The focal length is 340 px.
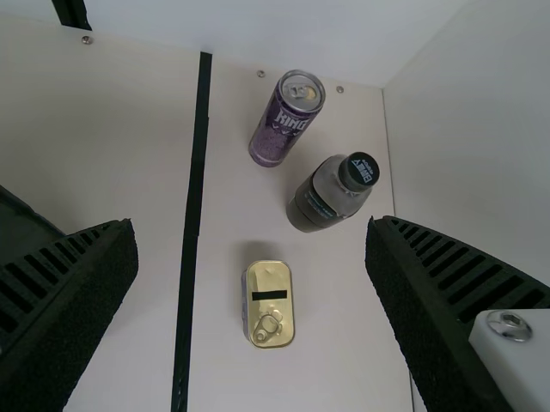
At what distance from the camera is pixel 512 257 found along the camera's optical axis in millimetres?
350

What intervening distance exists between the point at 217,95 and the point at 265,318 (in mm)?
329

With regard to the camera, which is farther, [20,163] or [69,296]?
[20,163]

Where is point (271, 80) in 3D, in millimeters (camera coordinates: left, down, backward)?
(6, -204, -548)

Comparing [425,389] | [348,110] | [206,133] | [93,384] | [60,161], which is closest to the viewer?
[425,389]

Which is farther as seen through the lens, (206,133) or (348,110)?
(348,110)

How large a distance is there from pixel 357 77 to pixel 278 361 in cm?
46.9

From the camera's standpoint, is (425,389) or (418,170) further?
(418,170)

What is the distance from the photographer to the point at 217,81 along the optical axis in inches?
20.41

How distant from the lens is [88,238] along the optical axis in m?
0.097

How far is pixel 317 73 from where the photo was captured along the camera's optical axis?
1.879 feet

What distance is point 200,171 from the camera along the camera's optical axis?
46.9cm

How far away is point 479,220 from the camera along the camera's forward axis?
392 mm

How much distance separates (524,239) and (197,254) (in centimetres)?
36.8

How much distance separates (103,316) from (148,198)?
0.369 meters

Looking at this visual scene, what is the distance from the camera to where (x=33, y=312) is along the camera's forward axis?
0.231 ft

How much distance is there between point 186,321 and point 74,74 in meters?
0.366

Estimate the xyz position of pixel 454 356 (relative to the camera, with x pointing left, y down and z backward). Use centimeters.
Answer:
(-3.3, 2.8, -6.1)

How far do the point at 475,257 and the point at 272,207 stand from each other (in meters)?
0.405

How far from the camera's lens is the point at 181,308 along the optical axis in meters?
0.411

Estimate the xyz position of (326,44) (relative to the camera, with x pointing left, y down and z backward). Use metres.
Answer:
(-0.079, -0.246, -0.513)

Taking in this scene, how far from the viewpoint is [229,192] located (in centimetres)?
47.1

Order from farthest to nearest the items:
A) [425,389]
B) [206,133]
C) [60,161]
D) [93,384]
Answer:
[206,133] > [60,161] > [93,384] > [425,389]
